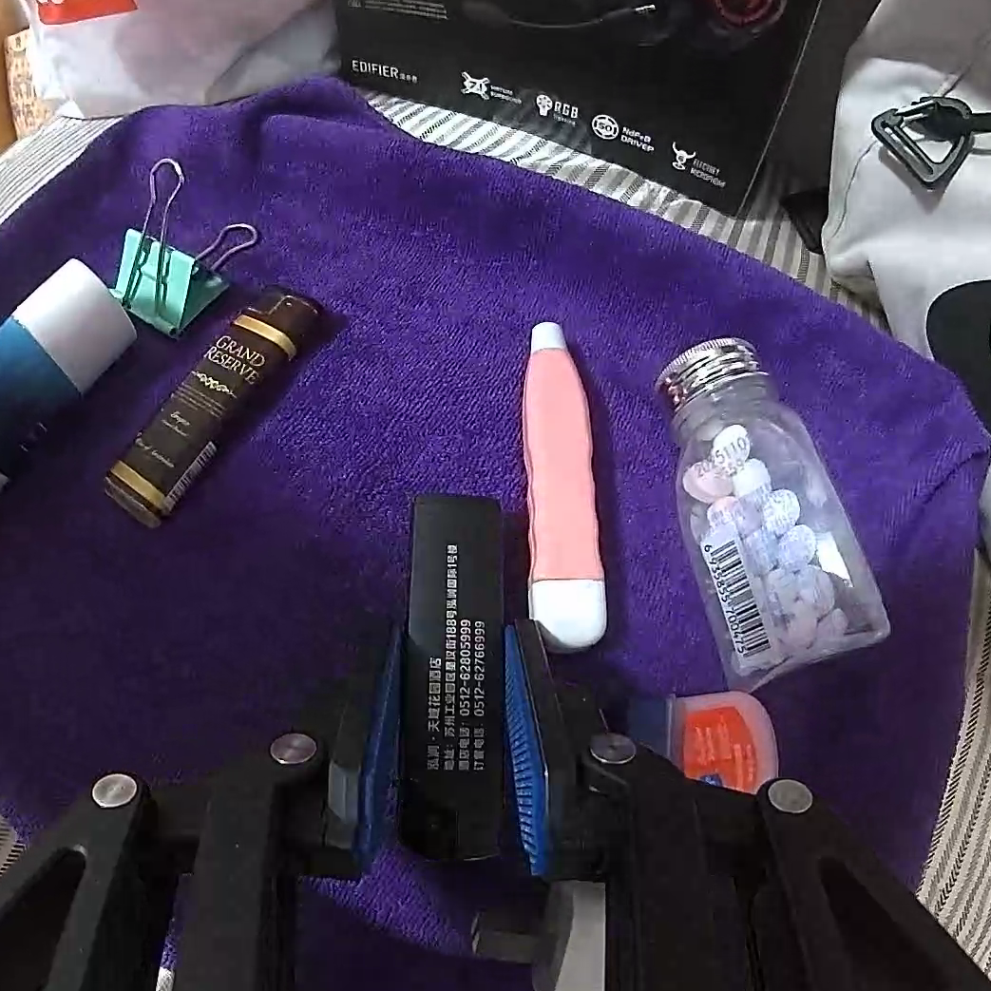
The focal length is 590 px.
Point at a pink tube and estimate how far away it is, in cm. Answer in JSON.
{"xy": [560, 488], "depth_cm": 13.0}
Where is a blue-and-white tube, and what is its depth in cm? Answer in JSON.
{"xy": [12, 384], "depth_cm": 12.3}
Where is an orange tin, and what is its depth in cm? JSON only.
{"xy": [721, 739], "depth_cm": 9.8}
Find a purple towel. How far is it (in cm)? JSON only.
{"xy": [441, 241], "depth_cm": 17.1}
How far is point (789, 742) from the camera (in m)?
0.113
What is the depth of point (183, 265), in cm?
15.4
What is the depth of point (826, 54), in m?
0.134
